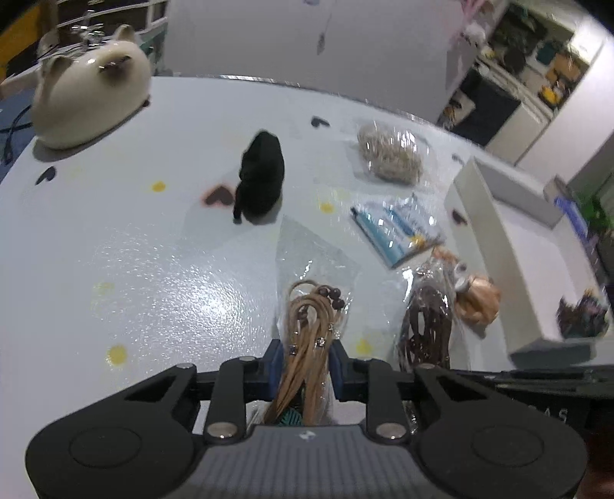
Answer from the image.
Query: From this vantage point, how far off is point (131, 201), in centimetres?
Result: Around 21.7 centimetres.
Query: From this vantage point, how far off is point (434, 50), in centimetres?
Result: Around 72.3 centimetres.
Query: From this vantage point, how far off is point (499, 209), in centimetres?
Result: Around 37.7 centimetres.
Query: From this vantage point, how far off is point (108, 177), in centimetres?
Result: Around 22.2 centimetres.
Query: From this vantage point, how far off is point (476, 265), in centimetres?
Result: Around 29.6 centimetres.
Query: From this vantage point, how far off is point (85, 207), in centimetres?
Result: Around 20.1 centimetres.
